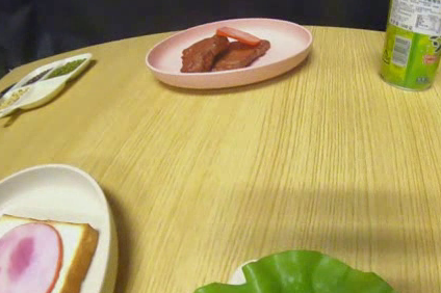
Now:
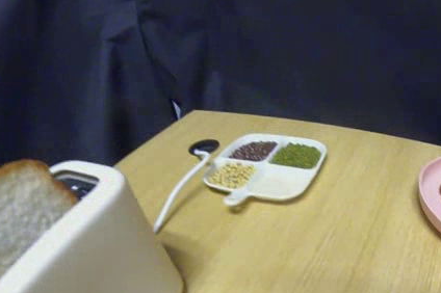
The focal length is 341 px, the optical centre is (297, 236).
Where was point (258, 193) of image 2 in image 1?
[22, 104]
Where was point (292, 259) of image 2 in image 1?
[32, 142]
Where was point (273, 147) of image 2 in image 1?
[51, 69]
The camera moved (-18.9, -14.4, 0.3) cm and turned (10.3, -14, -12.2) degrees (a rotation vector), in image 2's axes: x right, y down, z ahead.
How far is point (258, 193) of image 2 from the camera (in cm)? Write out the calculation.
Same point in image 1: (22, 104)
Lens distortion: too large to triangulate
Estimated depth: about 42.6 cm
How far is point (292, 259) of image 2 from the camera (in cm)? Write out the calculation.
Same point in image 1: (32, 142)
Lens distortion: too large to triangulate
Estimated depth: about 36.7 cm
